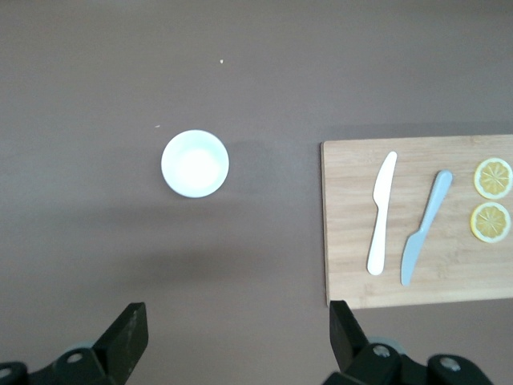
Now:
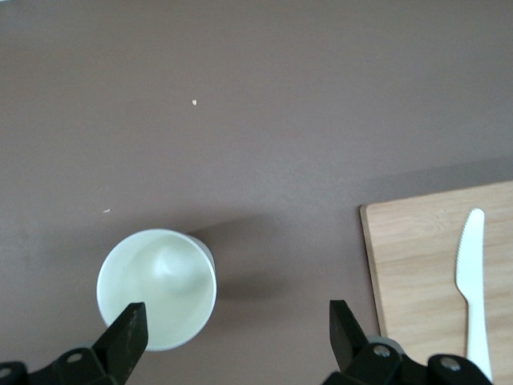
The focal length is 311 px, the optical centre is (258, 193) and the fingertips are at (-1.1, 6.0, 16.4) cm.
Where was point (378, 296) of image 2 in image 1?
[324, 198]
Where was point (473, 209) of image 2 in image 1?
[390, 152]
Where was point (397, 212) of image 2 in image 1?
[343, 148]
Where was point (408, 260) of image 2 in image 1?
[345, 178]
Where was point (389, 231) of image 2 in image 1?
[336, 159]
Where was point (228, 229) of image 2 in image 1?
[236, 147]
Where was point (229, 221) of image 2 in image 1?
[237, 142]
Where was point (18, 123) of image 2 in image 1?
[103, 61]
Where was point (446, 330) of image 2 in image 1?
[362, 224]
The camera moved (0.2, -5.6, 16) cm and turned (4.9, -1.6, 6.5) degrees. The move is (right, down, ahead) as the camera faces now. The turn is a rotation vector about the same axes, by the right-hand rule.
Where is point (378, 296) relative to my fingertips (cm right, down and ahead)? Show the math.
Match in image 1: (324, 198)
Lens distortion: small
With the camera's turn undone = (324, 198) rotated by (-4.9, 1.6, -6.5) degrees = (335, 217)
Disparity in y = 217 − 296 = -79 px
Pixels from centre = 217 − 193 = 24 px
Depth = (focal length × move down − pixels from centre × move ahead) / disparity = (311 × (-5.6) − 24 × 16) / (-79) = (-1741.6 − 384) / (-79) = -2125.6 / (-79) = 26.9 cm
Right of the camera = (x − centre x) × depth / focal length = (378 − 258) × 26.9 / 311 = 10.4 cm
Down from the camera = (y − centre y) × depth / focal length = (296 − 193) × 26.9 / 311 = 8.9 cm
From the fingertips = (right, down, depth) − fingertips = (10.4, 8.9, 26.9) − (-1.1, 6.0, 16.4) = (11.5, 2.9, 10.5) cm
Is that point where the fingertips would close? no
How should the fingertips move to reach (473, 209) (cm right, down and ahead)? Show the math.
Match in image 1: (390, 152)
Lens distortion: small
With the camera's turn undone = (390, 152) rotated by (-4.9, 1.6, -6.5) degrees = (395, 163)
Disparity in x = 395 − 473 = -78 px
Pixels from centre = 395 − 258 = 137 px
Depth = (focal length × move right − pixels from centre × move ahead) / disparity = (311 × 0.2 − 137 × 16) / (-78) = (62.2 − 2192) / (-78) = -2129.8 / (-78) = 27.3 cm
Right of the camera ≈ 19.1 cm
Down from the camera ≈ 1.4 cm
From the fingertips = (right, down, depth) − fingertips = (19.1, 1.4, 27.3) − (-1.1, 6.0, 16.4) = (20.2, -4.6, 10.9) cm
Is that point where the fingertips would close? no
